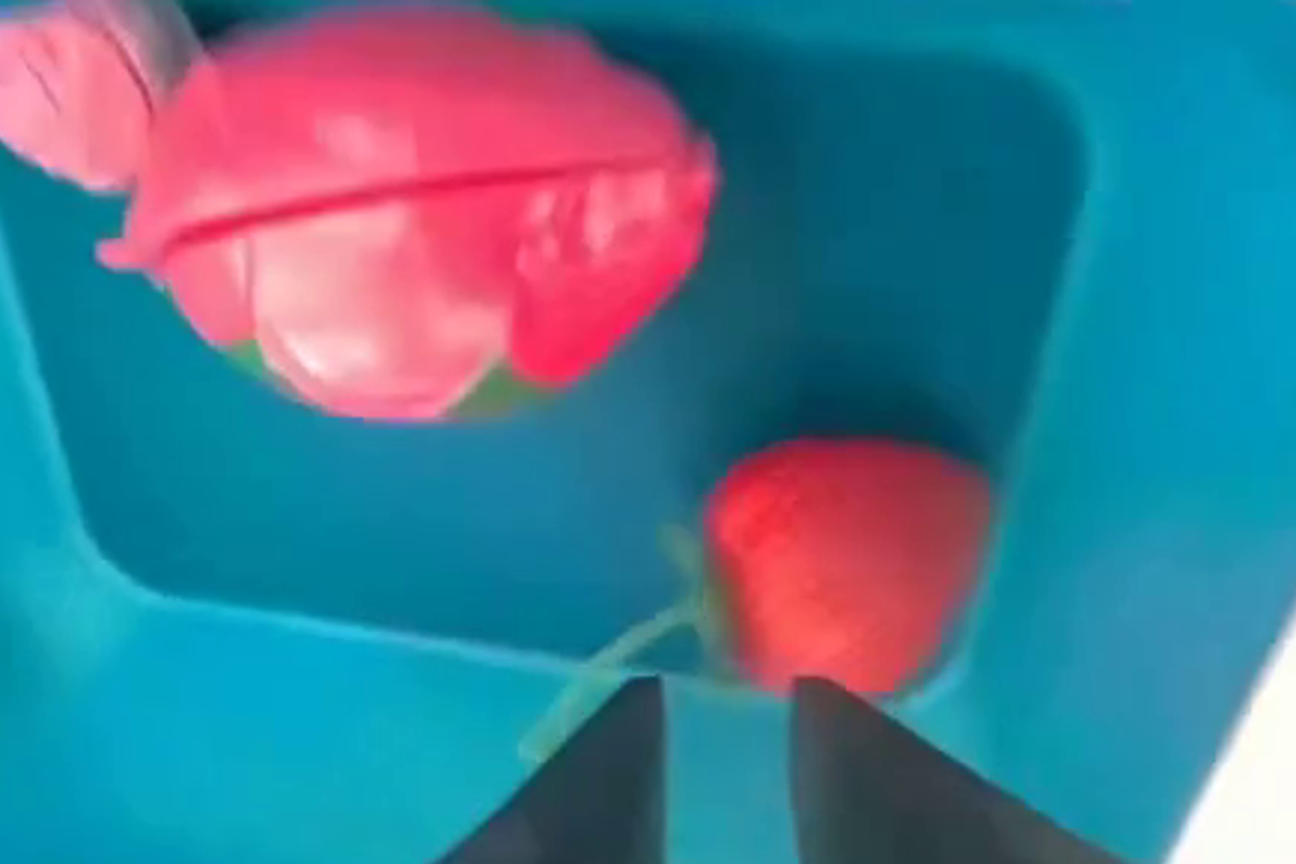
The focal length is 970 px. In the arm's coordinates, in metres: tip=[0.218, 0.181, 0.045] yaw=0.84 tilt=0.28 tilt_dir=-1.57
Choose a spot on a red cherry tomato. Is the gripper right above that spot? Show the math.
Red cherry tomato: pixel (850, 561)
Where the gripper would land: (769, 553)
Error right in the image ≈ 0.011 m
Error up in the image ≈ 0.000 m
Image right, in the arm's axes = (cos(yaw), sin(yaw)) = (cos(0.84), sin(0.84)) = (0.667, 0.745)
Image up, in the arm's axes = (-sin(yaw), cos(yaw)) = (-0.745, 0.667)
Move = error right * image right + error up * image up = 0.011 * (0.667, 0.745) + 0.000 * (-0.745, 0.667) = (0.007, 0.008) m
New position = tip + move = (0.218, 0.181) + (0.007, 0.008) = (0.225, 0.189) m
Length of the move = sqrt(0.007^2 + 0.008^2) = 0.011 m
Lined up (within 0.02 m)? 0.011 < 0.02, so yes
